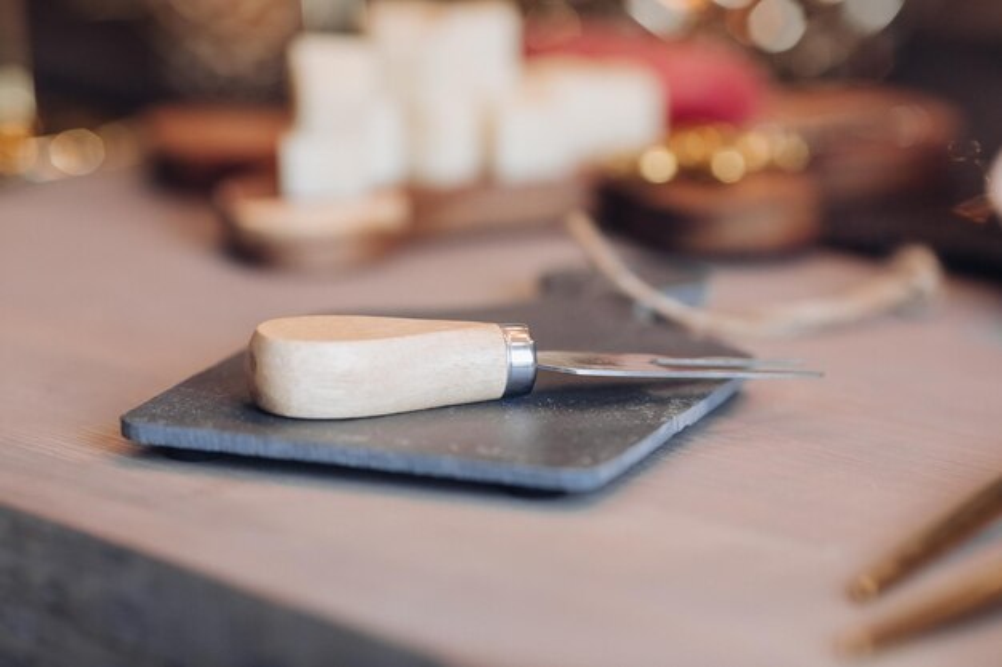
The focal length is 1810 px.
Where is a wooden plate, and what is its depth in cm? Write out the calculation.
Location: (309, 224)
Opposite edges: (221, 215), (407, 232)
Size in the image = √((407 - 221)² + (232 - 215)²) = 187 px
Physical size ≈ 9.1 cm
Distance from the camera = focal length · physical size / size in the image = 1810 · 9.1 / 187 = 88.1 cm
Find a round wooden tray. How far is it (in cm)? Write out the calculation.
Location: (717, 213)
Opposite edges: (601, 210), (818, 215)
Size in the image = √((818 - 601)² + (215 - 210)²) = 217 px
Physical size ≈ 10.8 cm
Distance from the camera = focal length · physical size / size in the image = 1810 · 10.8 / 217 = 90.1 cm
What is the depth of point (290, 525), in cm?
61.8
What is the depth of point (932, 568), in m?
0.600
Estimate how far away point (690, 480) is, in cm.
64.8
